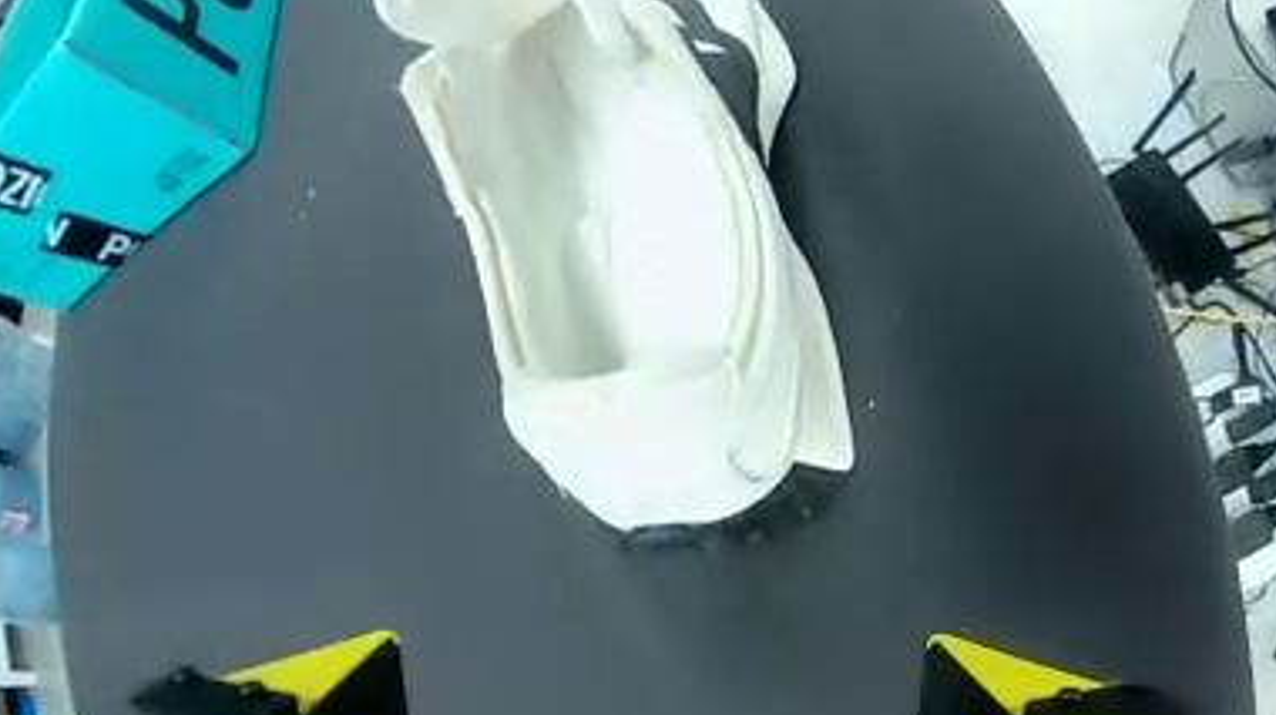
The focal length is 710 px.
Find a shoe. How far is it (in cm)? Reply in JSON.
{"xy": [582, 273], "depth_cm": 20.5}
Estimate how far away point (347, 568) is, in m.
0.291
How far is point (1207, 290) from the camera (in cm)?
71.6
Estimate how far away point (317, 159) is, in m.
0.352
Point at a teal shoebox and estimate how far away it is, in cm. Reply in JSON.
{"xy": [119, 99], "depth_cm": 28.3}
